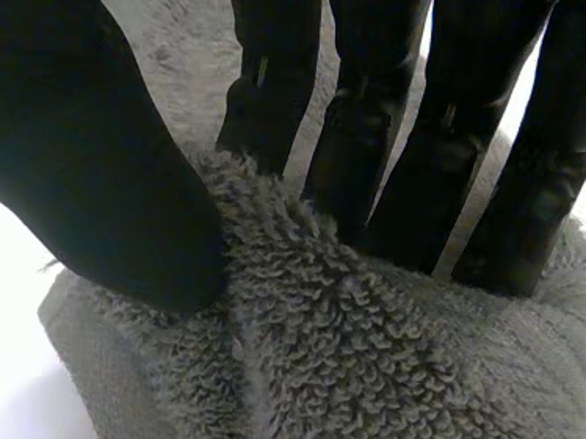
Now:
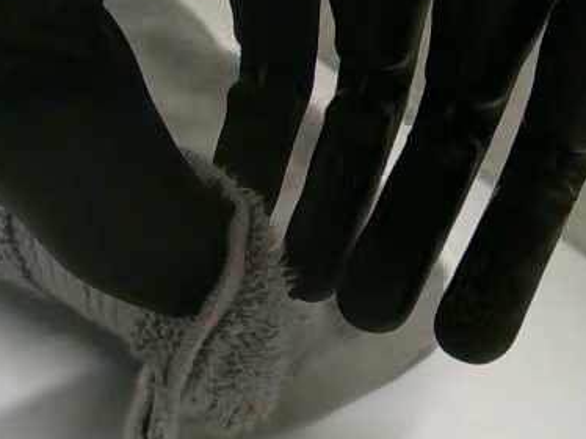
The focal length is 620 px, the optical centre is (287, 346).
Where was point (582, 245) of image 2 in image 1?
out of view
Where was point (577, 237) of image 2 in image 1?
out of view
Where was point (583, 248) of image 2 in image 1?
out of view
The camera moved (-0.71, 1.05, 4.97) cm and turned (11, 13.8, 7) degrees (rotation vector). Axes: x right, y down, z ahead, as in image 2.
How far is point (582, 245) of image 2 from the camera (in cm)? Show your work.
Match in image 1: out of view, so can't triangulate
Estimated depth ≈ 62.5 cm
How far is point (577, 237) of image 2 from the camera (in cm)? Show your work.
Match in image 1: out of view, so can't triangulate
Estimated depth ≈ 62.5 cm
